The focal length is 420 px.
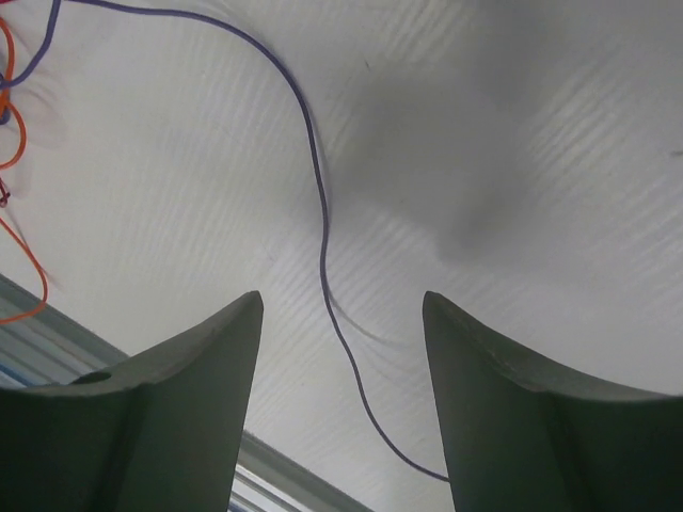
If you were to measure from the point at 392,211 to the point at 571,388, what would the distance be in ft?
0.351

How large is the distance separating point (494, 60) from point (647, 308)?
112 mm

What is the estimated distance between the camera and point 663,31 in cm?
11.8

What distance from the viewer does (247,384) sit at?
13.2 cm

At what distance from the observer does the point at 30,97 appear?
17.8 centimetres

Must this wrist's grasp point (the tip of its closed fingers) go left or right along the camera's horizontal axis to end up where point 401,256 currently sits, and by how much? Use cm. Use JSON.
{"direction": "right", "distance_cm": 2.5}

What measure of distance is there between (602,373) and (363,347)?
4.22 inches

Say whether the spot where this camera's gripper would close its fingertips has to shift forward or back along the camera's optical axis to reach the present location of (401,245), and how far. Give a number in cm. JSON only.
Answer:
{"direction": "forward", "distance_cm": 2.4}

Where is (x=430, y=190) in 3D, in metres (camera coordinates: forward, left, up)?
(0.158, -0.032, 0.026)

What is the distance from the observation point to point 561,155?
0.462 ft

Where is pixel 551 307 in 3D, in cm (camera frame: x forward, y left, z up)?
(17.1, -8.5, -2.0)

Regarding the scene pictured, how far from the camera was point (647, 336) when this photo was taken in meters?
0.167

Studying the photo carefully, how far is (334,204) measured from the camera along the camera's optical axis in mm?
171

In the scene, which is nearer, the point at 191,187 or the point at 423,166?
the point at 423,166

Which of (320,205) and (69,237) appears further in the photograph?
(69,237)

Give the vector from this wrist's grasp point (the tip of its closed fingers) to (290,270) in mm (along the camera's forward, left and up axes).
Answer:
(44, 24, 12)

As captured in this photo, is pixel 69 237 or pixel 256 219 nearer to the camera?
pixel 256 219

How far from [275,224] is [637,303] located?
5.88 inches

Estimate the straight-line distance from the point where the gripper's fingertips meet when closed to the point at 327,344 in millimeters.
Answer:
69

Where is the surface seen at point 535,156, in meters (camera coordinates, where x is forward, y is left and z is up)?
(0.143, -0.065, 0.035)

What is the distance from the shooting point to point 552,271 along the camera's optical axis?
163 millimetres

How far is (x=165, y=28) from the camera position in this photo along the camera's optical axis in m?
0.150

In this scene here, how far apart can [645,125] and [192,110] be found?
0.159 m

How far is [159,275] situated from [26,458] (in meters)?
0.181

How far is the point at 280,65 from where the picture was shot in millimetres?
147

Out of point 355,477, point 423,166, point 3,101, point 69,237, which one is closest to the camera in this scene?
point 423,166

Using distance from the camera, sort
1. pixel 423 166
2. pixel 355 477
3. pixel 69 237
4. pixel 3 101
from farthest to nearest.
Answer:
pixel 355 477 → pixel 69 237 → pixel 3 101 → pixel 423 166
